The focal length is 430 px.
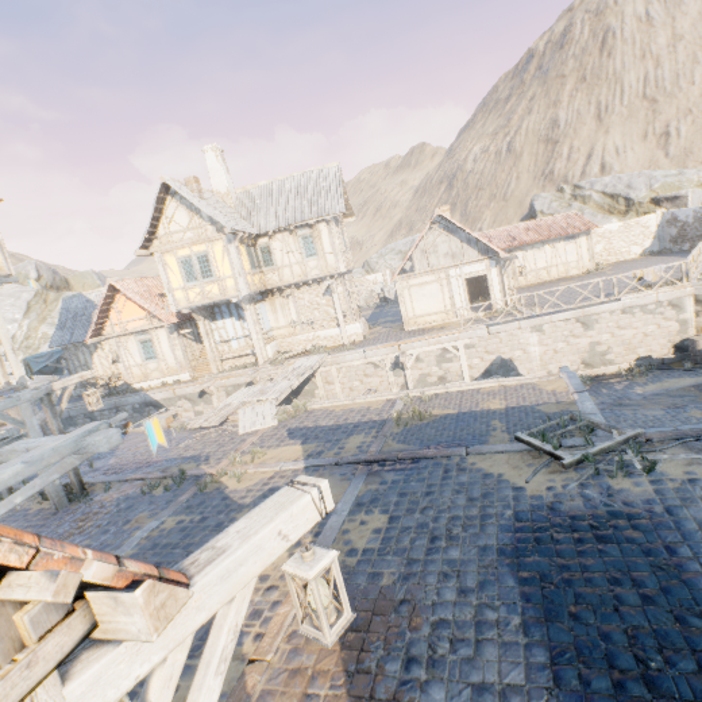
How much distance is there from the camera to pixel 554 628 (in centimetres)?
456

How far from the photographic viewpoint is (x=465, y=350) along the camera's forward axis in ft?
67.9

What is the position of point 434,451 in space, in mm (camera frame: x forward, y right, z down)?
(9054, 1762, 2103)

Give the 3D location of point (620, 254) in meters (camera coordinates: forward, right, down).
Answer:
(33.12, 21.26, -7.65)

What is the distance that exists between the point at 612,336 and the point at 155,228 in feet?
73.2

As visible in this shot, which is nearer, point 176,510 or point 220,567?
point 220,567

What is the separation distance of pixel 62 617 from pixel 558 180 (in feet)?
229

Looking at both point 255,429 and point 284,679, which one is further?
point 255,429

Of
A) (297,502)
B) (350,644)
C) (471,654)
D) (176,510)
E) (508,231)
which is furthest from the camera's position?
(508,231)

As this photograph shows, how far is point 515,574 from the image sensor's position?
540cm

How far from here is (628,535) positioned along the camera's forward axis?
18.2 feet

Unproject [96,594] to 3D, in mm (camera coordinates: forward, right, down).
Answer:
(1740, -989, 949)

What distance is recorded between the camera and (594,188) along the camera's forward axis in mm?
38235

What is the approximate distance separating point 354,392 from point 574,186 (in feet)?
110

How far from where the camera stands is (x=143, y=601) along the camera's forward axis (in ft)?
5.56

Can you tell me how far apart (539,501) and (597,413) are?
3.50 metres

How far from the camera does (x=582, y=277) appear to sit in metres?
29.0

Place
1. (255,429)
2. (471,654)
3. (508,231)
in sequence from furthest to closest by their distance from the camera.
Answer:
(508,231) → (255,429) → (471,654)

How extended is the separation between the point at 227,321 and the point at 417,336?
35.1ft

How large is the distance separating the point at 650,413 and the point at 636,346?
553 cm

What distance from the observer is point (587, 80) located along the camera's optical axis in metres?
66.7

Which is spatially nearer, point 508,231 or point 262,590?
point 262,590

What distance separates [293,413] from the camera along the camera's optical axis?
1371 centimetres
